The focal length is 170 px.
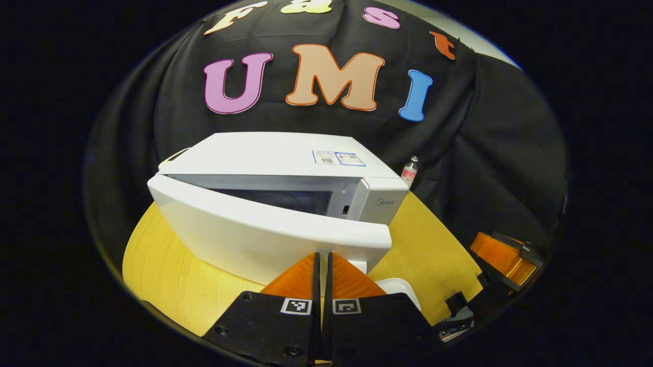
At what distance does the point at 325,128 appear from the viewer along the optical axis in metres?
0.599

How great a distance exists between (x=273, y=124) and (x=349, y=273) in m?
0.619

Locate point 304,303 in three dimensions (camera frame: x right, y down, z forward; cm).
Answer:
(-1.1, 6.8, 6.3)

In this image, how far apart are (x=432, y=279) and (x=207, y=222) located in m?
0.494

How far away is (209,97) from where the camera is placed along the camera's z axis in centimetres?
44.4

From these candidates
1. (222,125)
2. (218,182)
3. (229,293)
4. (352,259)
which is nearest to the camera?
(352,259)

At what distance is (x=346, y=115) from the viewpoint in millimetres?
576

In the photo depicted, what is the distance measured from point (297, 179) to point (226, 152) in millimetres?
155

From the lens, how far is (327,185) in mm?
228

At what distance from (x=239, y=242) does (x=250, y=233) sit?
0.031 metres

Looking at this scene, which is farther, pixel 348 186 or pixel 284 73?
pixel 284 73

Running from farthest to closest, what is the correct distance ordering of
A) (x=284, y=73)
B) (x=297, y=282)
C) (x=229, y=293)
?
(x=284, y=73) > (x=229, y=293) > (x=297, y=282)

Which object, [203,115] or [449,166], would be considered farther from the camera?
[449,166]

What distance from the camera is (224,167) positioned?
198 mm

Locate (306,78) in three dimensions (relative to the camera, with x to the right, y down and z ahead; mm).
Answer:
(-70, -442, 459)

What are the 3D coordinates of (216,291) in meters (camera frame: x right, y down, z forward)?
(-0.228, 0.247, 0.211)

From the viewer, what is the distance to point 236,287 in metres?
0.238

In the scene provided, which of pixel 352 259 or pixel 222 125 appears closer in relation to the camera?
pixel 352 259

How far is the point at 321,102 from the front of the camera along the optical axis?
1.744ft

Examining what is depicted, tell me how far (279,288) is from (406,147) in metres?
0.761

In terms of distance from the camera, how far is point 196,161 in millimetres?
201

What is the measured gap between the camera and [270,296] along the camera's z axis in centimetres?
6.7

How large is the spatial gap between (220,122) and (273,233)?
25.84 inches
